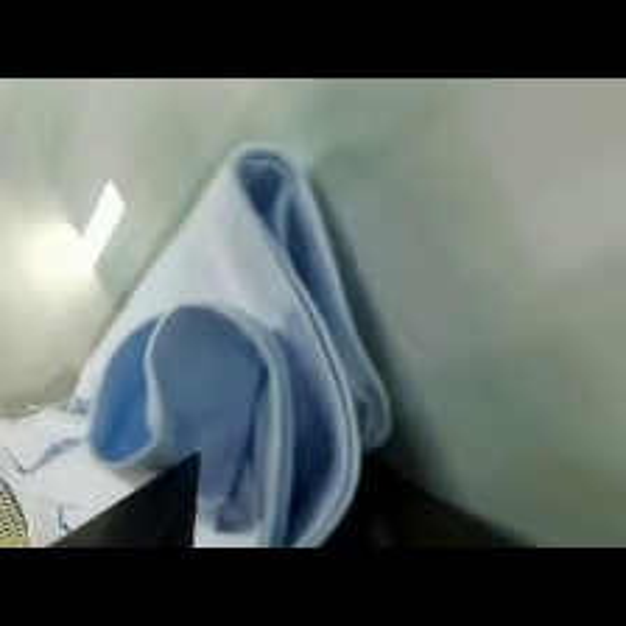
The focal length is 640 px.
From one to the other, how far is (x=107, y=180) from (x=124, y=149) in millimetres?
25

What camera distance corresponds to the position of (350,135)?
0.145 metres

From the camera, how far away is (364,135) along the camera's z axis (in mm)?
142

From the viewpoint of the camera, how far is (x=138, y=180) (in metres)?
0.234

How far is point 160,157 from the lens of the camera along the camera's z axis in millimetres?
215

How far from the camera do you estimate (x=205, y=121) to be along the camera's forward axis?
18.6 cm

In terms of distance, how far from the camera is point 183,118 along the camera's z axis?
7.67 inches

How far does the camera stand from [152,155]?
218 millimetres

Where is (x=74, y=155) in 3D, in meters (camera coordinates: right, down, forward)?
(-0.083, -0.081, 0.270)

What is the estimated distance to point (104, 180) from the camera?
0.842ft

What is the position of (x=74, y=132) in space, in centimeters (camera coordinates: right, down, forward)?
(-8.0, -8.7, 26.1)

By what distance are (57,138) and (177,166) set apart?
0.317 feet

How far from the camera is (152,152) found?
218mm

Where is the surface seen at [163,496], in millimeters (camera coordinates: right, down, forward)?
(-27, 37, 158)
